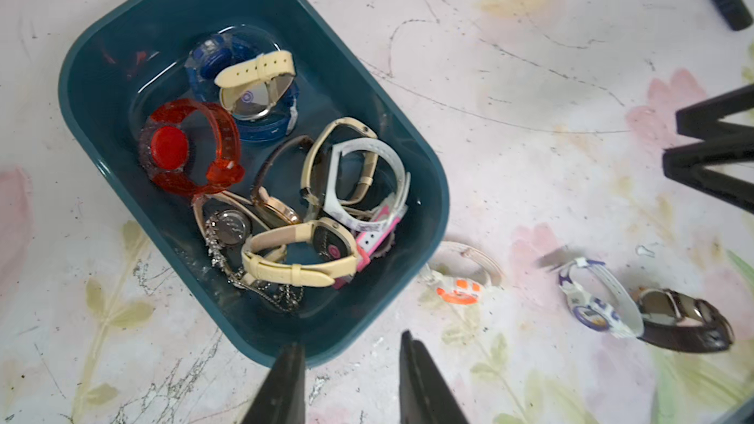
1. Looking at the wrist camera feed, what's the up/down separation between the dark teal storage box located at (120, 71) and the gripper's pointing line in meters?
In the gripper's own frame, the dark teal storage box located at (120, 71)'s up/down displacement from the approach line is 0.022 meters up.
2. Which way to the dark teal storage box located at (120, 71) from the tool tip, left or right?
For alignment with the dark teal storage box located at (120, 71), the direction of travel is left.
3. Say the depth of the dark teal storage box located at (120, 71). Give it in meters.
The depth at the dark teal storage box located at (120, 71) is 0.262 meters.
